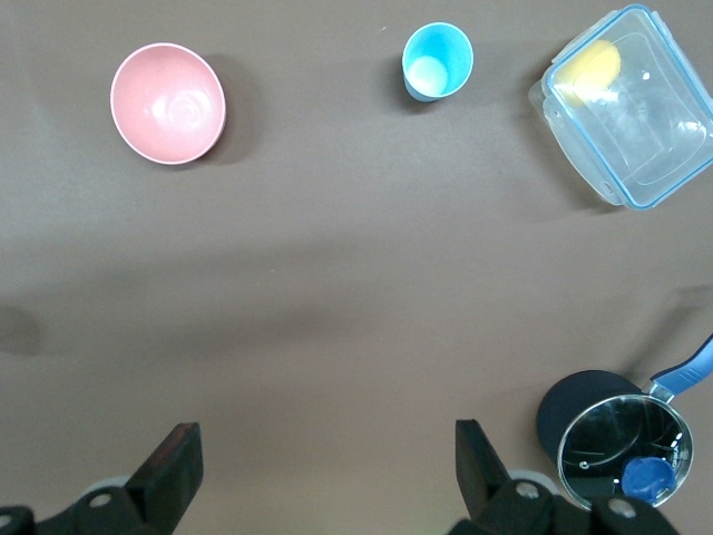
what depth is point (635,496) at
No need to be exact. Answer in a sentence. From where the picture was taken, point (635,496) is about 0.50 metres away.
Of point (110,166) and point (681,88), which one is farther from the camera? Answer in a sentence. Of the pair point (681,88) and point (110,166), the one farther out is point (110,166).
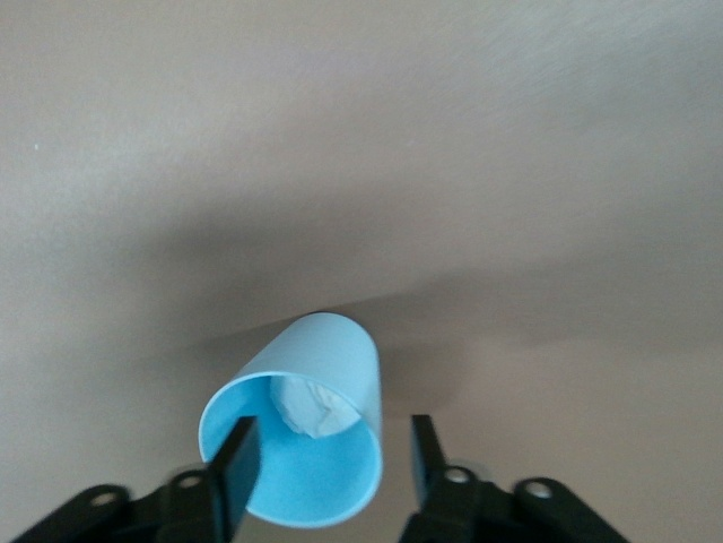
what depth is point (381,103) at
No need to be exact. Answer in a sentence. From where the picture was taken, point (381,103) is about 0.20 metres away.
Of point (639,182) and point (586,434), which one is farther from the camera? Answer in a sentence. Of the pair point (586,434) and point (639,182), the one farther out is point (586,434).
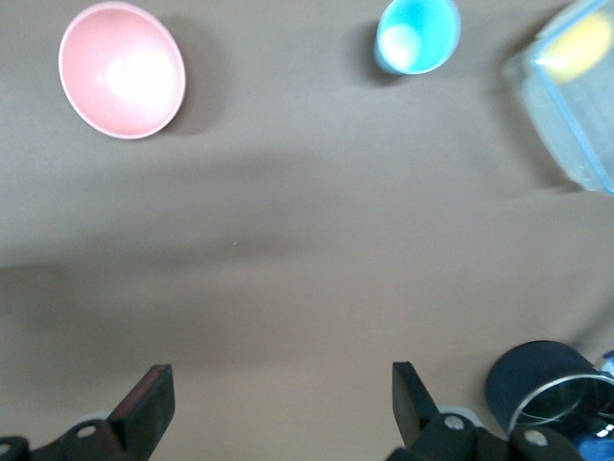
what depth is point (403,219) at
No need to be exact. Answer in a sentence. From where the picture was taken, point (403,219) is about 0.49 metres away.
